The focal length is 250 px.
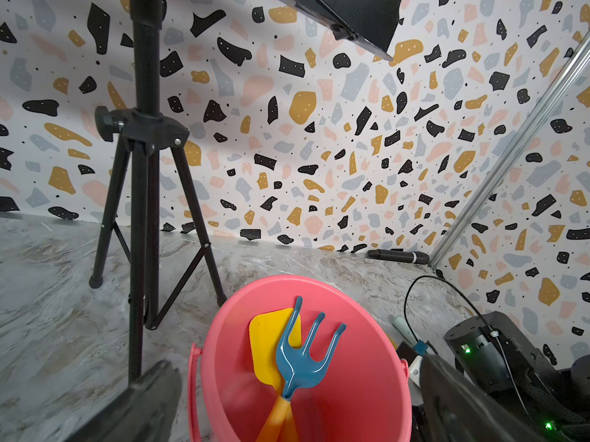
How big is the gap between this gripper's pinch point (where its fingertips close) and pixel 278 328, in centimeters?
24.8

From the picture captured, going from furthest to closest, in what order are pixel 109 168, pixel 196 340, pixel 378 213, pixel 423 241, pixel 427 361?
pixel 423 241 > pixel 378 213 > pixel 109 168 > pixel 196 340 > pixel 427 361

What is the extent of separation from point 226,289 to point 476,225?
2.501ft

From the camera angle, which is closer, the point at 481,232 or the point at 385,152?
the point at 385,152

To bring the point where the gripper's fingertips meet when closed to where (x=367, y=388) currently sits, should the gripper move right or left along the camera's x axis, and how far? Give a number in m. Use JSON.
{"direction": "right", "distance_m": 0.084}

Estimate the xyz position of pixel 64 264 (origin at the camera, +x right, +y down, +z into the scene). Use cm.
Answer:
(-40.0, 7.1, 43.6)

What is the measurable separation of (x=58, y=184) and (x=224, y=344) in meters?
0.502

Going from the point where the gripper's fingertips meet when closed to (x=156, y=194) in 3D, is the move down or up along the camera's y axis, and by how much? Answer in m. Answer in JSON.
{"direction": "up", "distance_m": 0.081}

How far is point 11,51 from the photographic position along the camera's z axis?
15.69 inches

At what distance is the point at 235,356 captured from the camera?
0.982ft

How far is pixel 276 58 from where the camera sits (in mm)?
480

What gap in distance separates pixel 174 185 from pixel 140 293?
0.340 metres

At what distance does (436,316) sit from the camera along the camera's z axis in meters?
0.633

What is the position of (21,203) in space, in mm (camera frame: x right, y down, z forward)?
(-544, -33, 507)

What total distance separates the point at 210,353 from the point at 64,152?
0.499 metres

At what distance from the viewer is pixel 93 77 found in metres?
0.434

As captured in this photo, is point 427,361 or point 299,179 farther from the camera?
point 299,179

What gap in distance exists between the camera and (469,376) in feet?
0.860

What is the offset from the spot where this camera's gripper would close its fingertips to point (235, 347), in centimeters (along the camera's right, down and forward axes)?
(-7.3, 8.6, 19.7)

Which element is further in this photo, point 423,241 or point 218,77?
point 423,241

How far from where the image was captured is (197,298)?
463mm

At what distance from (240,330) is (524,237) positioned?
0.775 metres

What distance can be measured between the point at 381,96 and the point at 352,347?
49.7 cm

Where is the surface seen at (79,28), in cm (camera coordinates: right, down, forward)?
(-33.2, -27.9, 40.1)

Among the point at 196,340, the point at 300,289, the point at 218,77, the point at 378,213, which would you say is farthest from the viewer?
the point at 378,213

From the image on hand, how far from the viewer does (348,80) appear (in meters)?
0.529

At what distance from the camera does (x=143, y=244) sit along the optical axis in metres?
0.254
